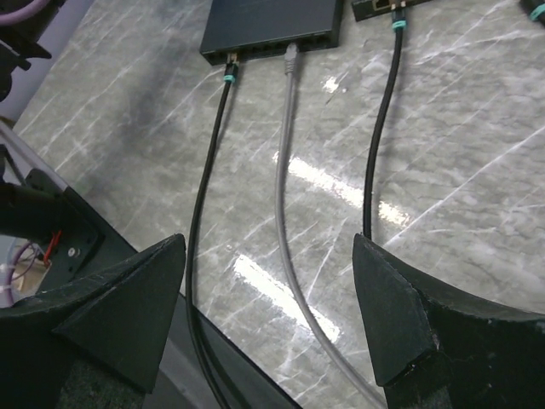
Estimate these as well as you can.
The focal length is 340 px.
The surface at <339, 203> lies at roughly 29 centimetres from the camera.
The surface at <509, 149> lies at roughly 25 centimetres from the camera.
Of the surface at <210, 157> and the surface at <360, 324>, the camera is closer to the surface at <360, 324>.
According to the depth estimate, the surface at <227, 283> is 32 centimetres from the camera.
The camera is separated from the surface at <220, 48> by 37 centimetres.
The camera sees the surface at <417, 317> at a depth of 8 centimetres.
